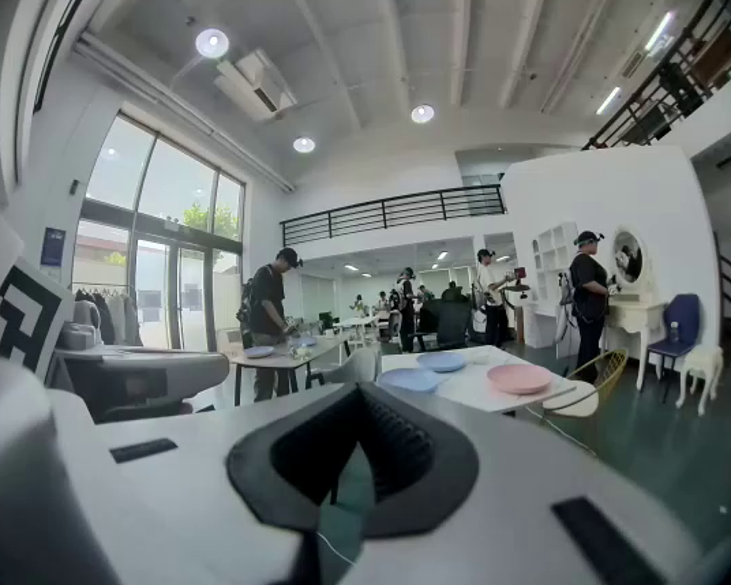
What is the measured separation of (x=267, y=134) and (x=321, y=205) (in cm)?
255.4

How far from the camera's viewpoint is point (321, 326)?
687.1 cm

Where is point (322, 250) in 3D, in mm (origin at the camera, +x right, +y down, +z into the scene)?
(-1123, -1109, 5244)

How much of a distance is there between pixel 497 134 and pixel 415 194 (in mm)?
3001

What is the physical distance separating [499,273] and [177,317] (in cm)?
948.8

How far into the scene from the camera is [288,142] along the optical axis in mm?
4927

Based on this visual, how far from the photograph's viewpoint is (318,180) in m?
5.44

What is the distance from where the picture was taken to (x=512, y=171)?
3393mm

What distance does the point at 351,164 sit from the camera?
5.18 metres

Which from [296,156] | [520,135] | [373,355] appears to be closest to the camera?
[373,355]

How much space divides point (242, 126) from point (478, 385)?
6438 millimetres

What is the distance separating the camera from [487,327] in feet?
11.43

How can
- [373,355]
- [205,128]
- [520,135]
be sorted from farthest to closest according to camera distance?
[520,135], [205,128], [373,355]

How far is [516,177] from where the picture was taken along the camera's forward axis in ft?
10.90

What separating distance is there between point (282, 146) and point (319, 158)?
118.1 centimetres

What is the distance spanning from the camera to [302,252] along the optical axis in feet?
17.71

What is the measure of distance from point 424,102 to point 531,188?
3.77 m

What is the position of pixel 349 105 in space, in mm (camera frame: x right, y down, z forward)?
(-362, -4648, 4020)

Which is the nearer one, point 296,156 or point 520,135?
point 520,135

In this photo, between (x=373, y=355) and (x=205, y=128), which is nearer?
(x=373, y=355)

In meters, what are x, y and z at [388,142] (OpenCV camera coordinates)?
(0.645, -4.135, 4.891)

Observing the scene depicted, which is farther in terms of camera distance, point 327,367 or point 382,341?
point 382,341

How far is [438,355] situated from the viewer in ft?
3.48
